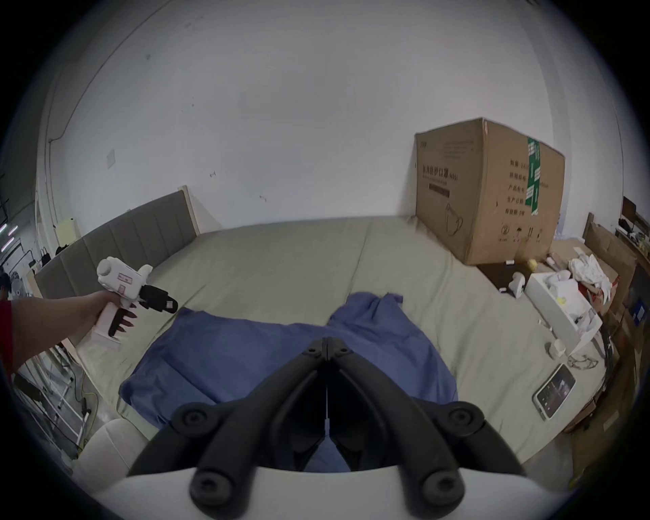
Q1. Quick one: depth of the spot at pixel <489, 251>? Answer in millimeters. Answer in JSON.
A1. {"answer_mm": 515}

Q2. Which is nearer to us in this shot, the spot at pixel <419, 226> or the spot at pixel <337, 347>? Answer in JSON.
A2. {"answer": "spot at pixel <337, 347>"}

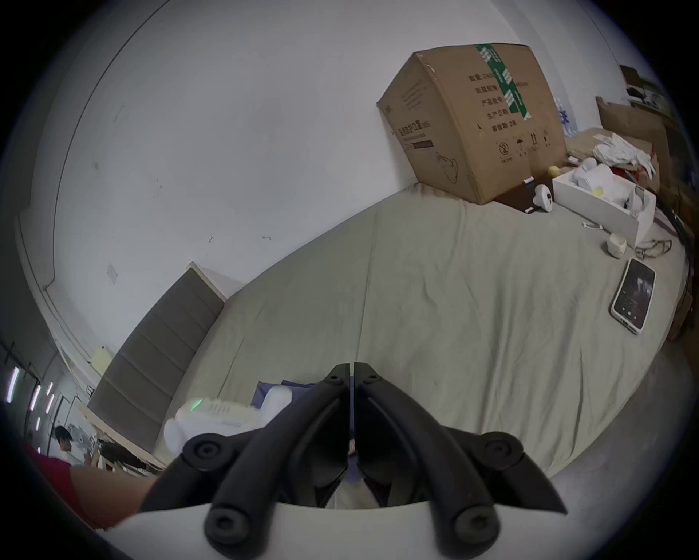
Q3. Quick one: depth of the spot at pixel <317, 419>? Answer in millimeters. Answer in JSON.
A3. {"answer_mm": 64}

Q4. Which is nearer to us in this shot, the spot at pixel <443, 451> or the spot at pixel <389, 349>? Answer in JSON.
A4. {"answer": "spot at pixel <443, 451>"}

